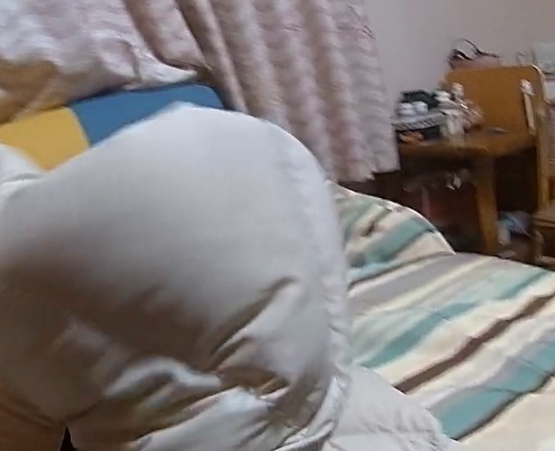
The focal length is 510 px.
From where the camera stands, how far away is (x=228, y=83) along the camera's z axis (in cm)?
131.0

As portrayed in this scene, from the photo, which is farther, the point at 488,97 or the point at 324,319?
the point at 488,97

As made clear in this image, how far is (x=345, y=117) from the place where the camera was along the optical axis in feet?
5.14

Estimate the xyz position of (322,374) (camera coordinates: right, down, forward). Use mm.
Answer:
(8, 25, 86)

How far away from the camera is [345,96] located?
155.3cm

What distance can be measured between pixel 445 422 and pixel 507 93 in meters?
1.84

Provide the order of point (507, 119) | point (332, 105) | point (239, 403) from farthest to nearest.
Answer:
point (507, 119)
point (332, 105)
point (239, 403)

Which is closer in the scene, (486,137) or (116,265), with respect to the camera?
(116,265)

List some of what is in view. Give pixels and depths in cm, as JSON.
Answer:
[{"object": "large white quilted puffer coat", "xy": [78, 308], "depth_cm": 7.7}, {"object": "striped bed", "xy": [554, 357], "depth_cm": 41.5}]

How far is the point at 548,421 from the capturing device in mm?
336

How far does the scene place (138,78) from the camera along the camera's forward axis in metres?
1.19

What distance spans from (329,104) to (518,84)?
89.3cm

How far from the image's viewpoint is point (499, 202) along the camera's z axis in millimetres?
1800

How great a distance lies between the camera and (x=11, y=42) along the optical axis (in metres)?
0.99

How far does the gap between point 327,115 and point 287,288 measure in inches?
59.69

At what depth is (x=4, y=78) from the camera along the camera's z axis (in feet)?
3.34

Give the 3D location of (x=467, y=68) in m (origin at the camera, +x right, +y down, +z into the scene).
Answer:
(0.850, -0.691, 2.029)

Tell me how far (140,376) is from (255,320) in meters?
0.02
